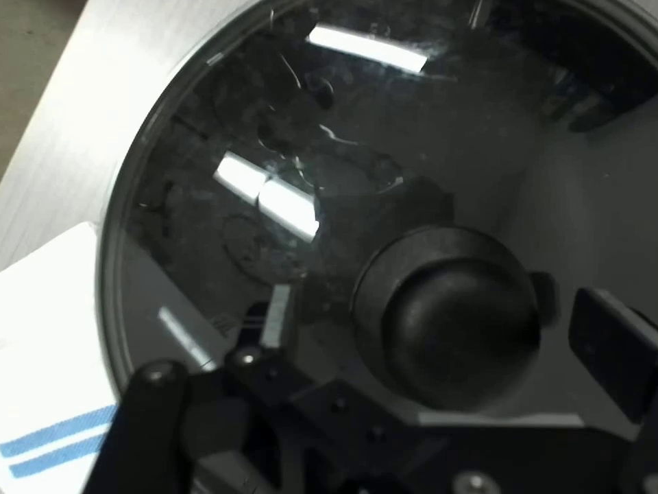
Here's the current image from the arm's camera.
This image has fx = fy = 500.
Looking through the camera, point x=122, y=44 is about 0.284 m away.
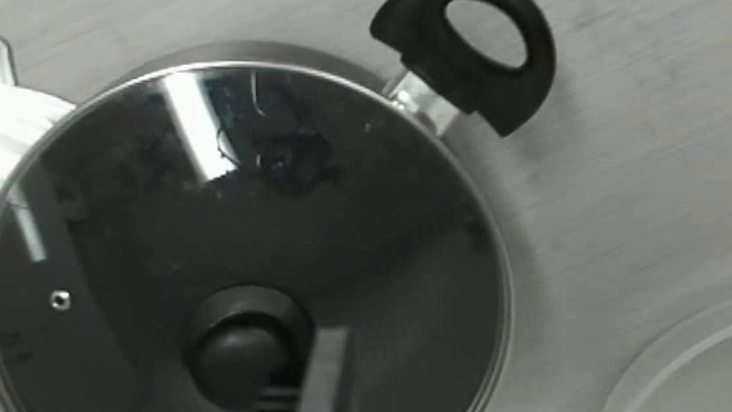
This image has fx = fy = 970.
Looking through the camera, the pot handle @ x=520, y=95 is about 0.432 m away.
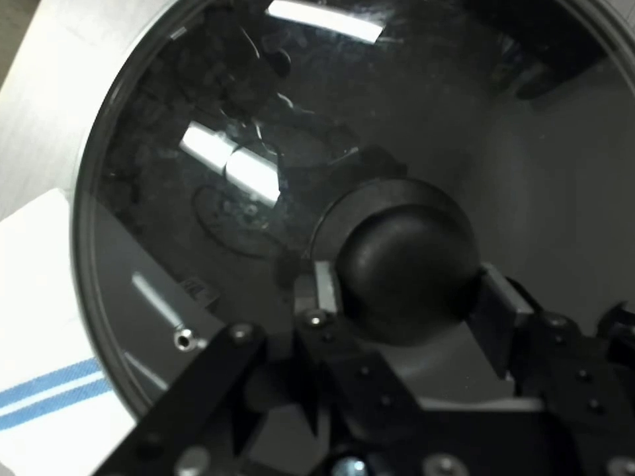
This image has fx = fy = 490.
Looking through the camera, the lid @ x=563, y=172 is about 0.206 m away.
